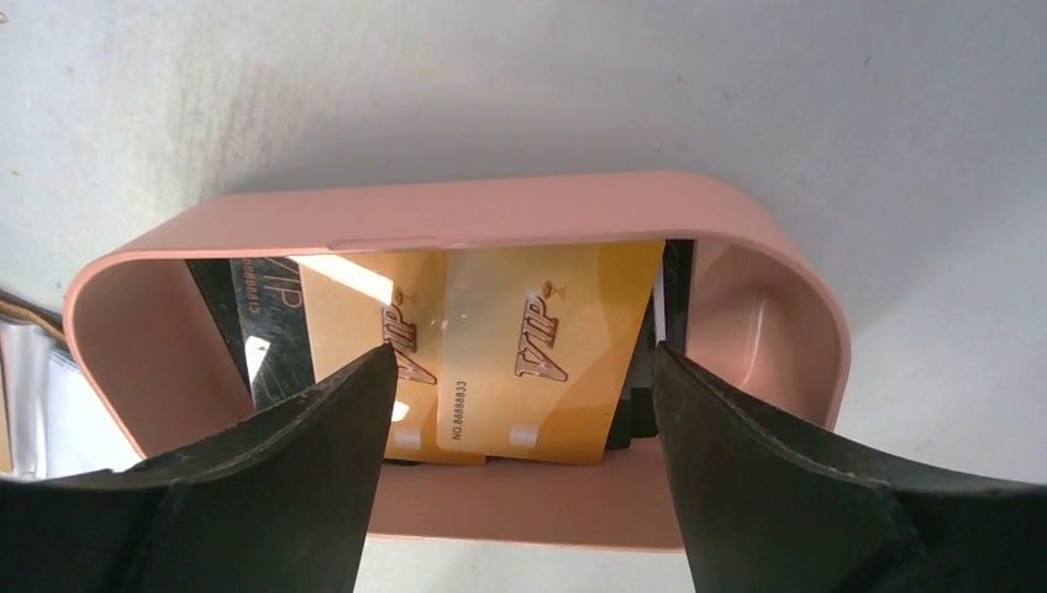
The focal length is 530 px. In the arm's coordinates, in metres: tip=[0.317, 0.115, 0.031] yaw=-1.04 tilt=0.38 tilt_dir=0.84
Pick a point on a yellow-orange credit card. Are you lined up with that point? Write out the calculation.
Yellow-orange credit card: at (547, 303)
Going straight down, the gripper lands at: (523, 352)
Error right in the picture ≈ 0.006 m
Error up in the picture ≈ 0.016 m
Picture right, in the arm's axes = (cos(yaw), sin(yaw)) = (cos(-1.04), sin(-1.04)) = (0.506, -0.862)
Picture up, in the arm's axes = (-sin(yaw), cos(yaw)) = (0.862, 0.506)
Move = error right × picture right + error up × picture up = 0.006 × (0.506, -0.862) + 0.016 × (0.862, 0.506) = (0.017, 0.003) m
New position = tip + move = (0.317, 0.115) + (0.017, 0.003) = (0.334, 0.118) m
Distance to move = √(0.017² + 0.003²) = 0.017 m
Lined up (within 0.02 m)? 0.017 < 0.02, so yes
